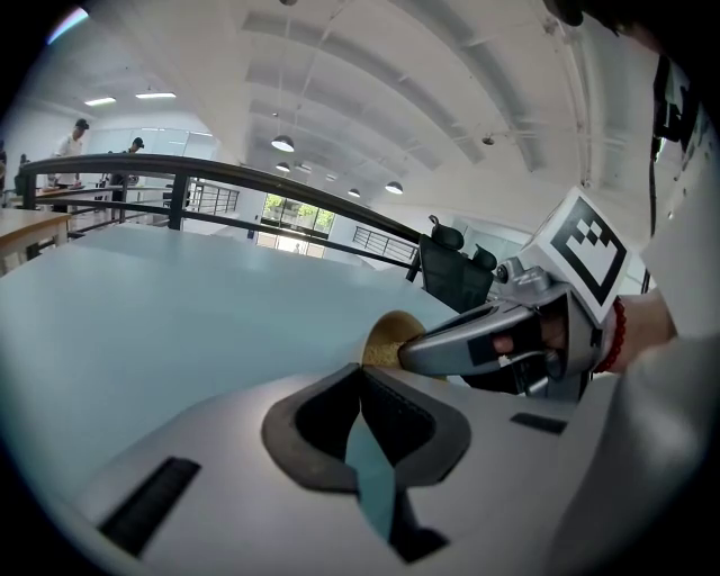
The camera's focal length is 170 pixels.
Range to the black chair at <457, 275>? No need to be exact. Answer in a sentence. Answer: The distance between the lens and the black chair at <457, 275> is 1.0 metres.
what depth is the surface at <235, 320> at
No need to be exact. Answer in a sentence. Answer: The distance between the lens and the surface at <235, 320> is 0.2 metres.
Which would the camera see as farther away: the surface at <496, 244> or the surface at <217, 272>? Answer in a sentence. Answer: In terms of distance to the camera, between the surface at <496, 244> and the surface at <217, 272> the larger belongs to the surface at <496, 244>.
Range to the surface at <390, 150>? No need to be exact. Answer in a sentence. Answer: The estimated depth of the surface at <390, 150> from the camera is 3.9 metres.
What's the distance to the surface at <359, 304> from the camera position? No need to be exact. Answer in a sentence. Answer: From where the picture was taken, the surface at <359, 304> is about 0.4 metres away.
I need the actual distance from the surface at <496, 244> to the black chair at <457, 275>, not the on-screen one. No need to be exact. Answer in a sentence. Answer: The estimated distance from the black chair at <457, 275> to the surface at <496, 244> is 4.9 metres.
